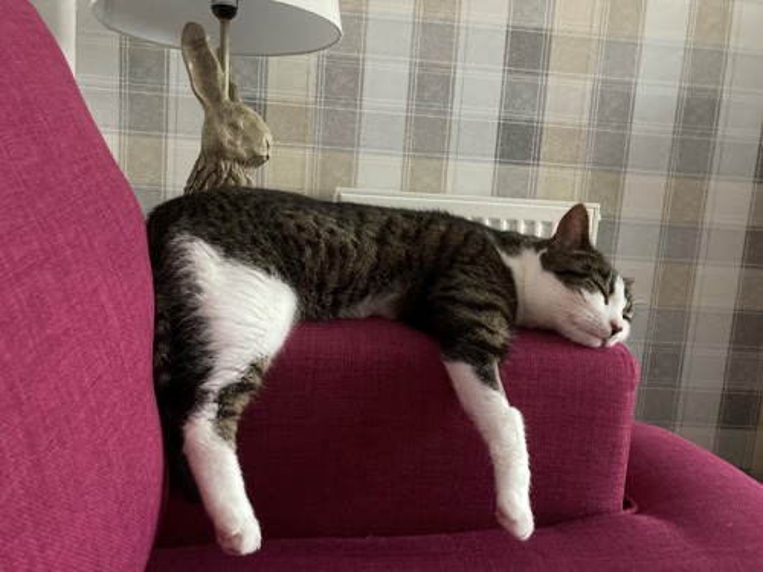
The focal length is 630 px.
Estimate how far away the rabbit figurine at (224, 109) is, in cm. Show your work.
Endpoints: (193, 22), (198, 191)
Physical span ≈ 31.6 cm
Span in the image = √((198 - 193)² + (191 - 22)²) = 169 px
Distance = focal length × physical span / span in the image = 630 × 31.6 / 169 = 117.8 cm
